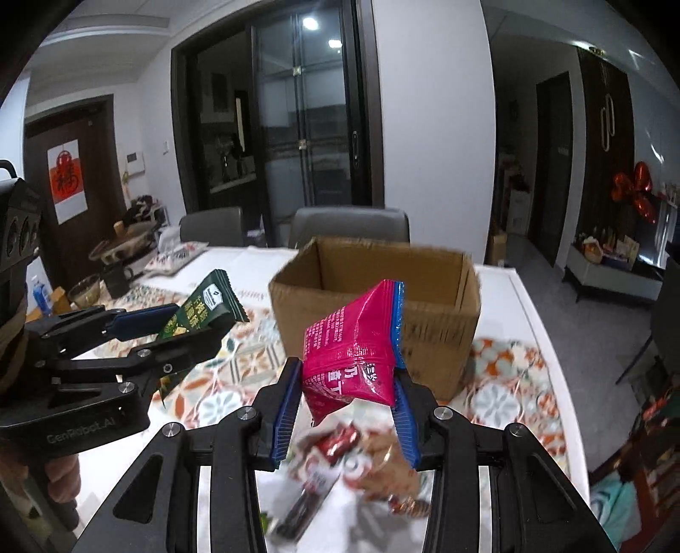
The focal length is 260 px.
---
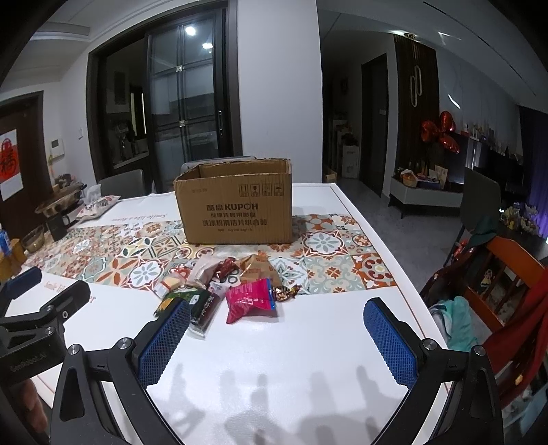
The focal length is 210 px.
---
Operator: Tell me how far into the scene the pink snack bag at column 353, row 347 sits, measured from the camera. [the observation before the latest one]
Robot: 10.2 cm
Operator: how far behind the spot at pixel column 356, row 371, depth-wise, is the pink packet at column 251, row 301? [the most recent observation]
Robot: 6.5 cm
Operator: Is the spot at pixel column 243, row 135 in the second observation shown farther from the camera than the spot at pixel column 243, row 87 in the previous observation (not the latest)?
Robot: no
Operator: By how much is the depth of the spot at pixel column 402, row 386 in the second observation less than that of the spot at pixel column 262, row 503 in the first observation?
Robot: 3.4 cm
